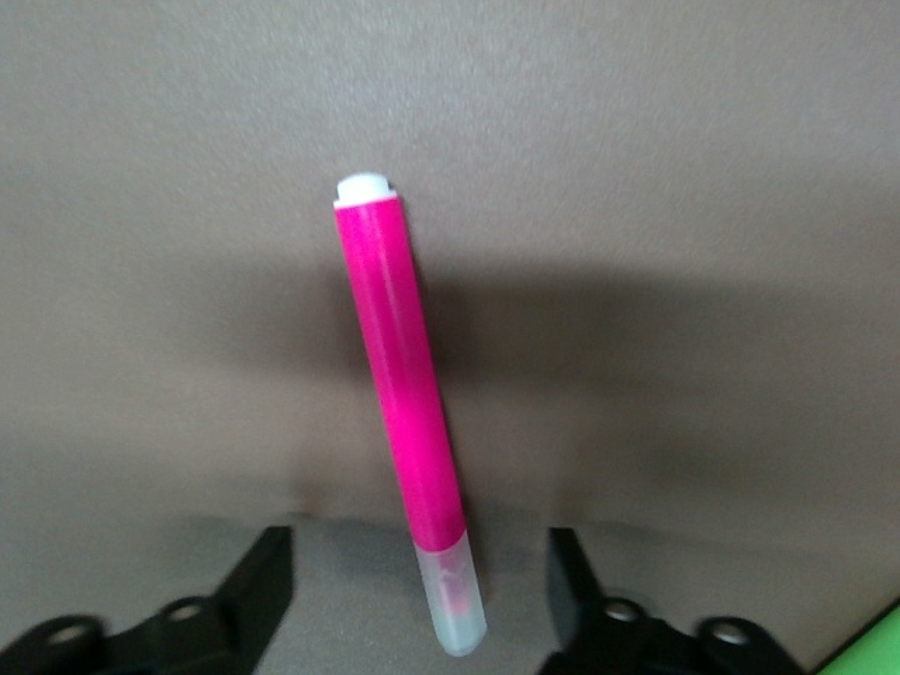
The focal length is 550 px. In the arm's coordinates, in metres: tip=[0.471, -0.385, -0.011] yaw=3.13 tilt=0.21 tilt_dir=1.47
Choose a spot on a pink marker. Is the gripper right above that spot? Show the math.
Pink marker: pixel (401, 395)
Spot straight below the gripper: (420, 549)
Error right in the image ≈ -0.002 m
Error up in the image ≈ 0.056 m
Image right, in the arm's axes = (cos(yaw), sin(yaw)) = (cos(3.13), sin(3.13)) = (-1.000, 0.012)
Image up, in the arm's axes = (-sin(yaw), cos(yaw)) = (-0.012, -1.000)
Move = error right × image right + error up × image up = -0.002 × (-1.000, 0.012) + 0.056 × (-0.012, -1.000) = (0.001, -0.056) m
Target = tip + move = (0.471, -0.385) + (0.001, -0.056) = (0.472, -0.441) m
Distance to move = √(0.001² + (-0.056)²) = 0.056 m
Lined up (within 0.02 m)? 0.056 ≥ 0.02, so no
